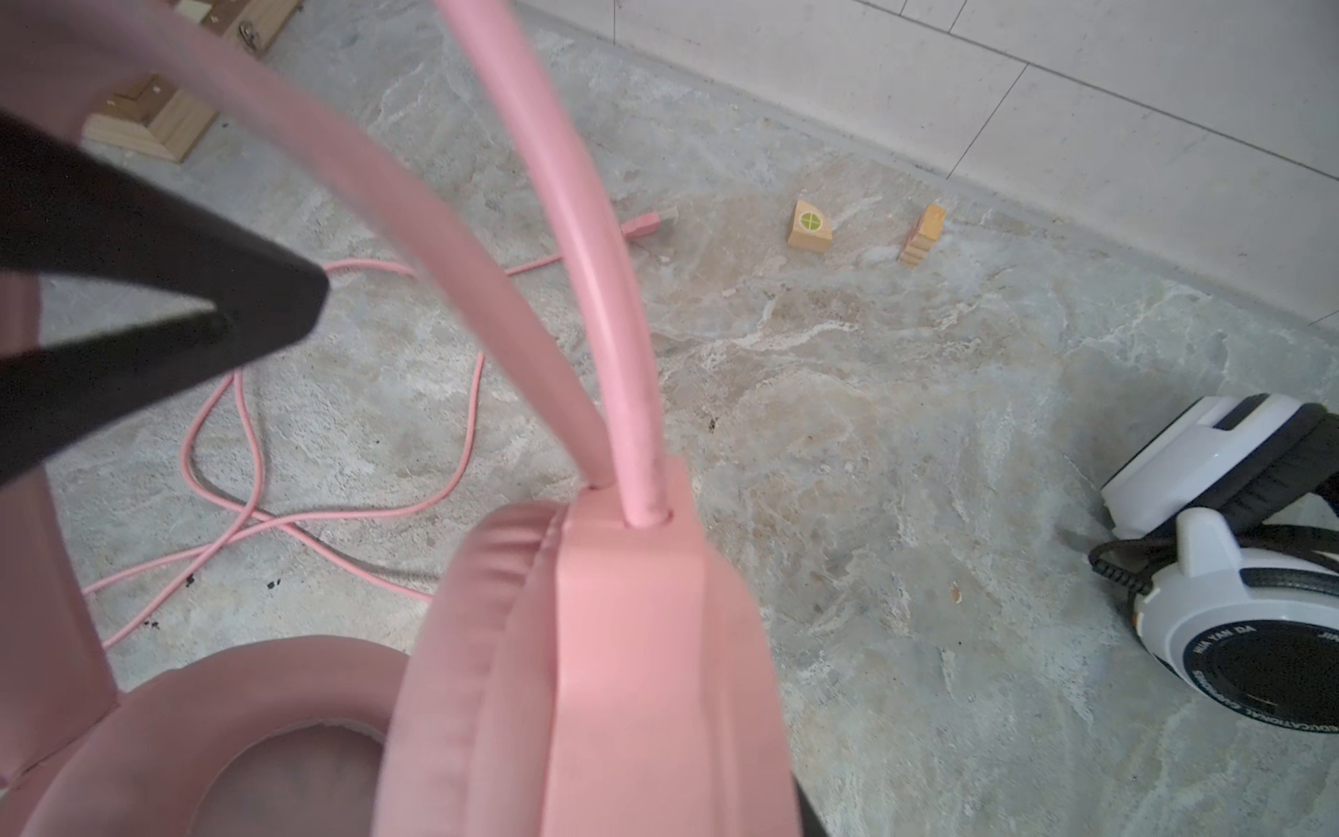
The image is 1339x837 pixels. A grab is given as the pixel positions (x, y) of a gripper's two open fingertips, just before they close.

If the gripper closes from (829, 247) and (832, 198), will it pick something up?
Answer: No

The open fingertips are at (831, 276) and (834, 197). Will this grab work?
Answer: No

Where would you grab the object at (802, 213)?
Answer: [[776, 216], [842, 247]]

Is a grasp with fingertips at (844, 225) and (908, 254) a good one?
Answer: No

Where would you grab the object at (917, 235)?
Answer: [[891, 235], [935, 254]]

